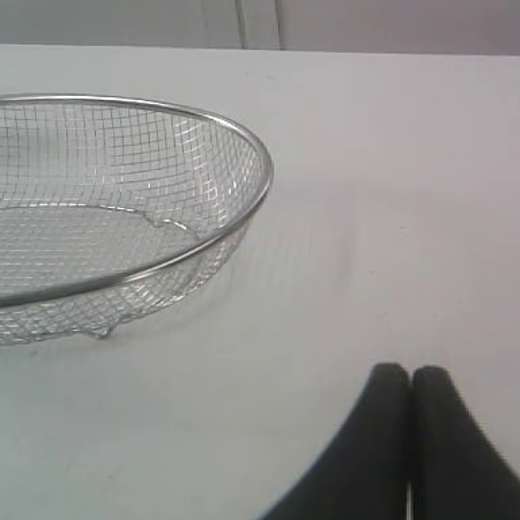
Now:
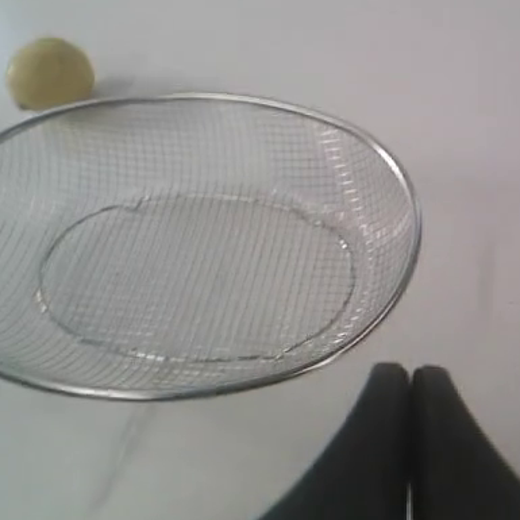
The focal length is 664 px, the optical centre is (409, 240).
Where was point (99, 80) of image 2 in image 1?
out of view
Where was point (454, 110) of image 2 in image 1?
[313, 145]
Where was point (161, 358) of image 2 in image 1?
out of view
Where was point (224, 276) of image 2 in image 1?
[49, 265]
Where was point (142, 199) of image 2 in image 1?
out of view
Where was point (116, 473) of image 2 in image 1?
out of view
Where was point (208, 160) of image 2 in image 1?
[47, 172]
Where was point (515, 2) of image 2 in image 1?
[369, 83]
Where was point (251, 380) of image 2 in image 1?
[63, 285]
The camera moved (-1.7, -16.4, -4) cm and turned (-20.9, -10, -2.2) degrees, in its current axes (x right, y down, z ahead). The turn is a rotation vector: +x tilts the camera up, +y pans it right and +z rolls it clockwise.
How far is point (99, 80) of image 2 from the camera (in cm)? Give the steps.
Match in image 1: out of view, so can't triangulate
Depth by eye ≈ 56.6 cm
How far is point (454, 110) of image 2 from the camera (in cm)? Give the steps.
Match in image 1: (313, 145)
Lens distortion: small
With the camera's turn undone = (313, 145) rotated by (20.9, 10, 2.2) degrees = (435, -129)
Parallax in y = -129 − 110 = -239 px
Pixels from centre = -129 − 240 = -369 px
Depth = (focal length × move down − pixels from centre × move ahead) / parallax = (664 × (-16.4) − (-369) × (-4)) / (-239) = (-10889.6 − 1476) / (-239) = -12365.6 / (-239) = 51.7 cm
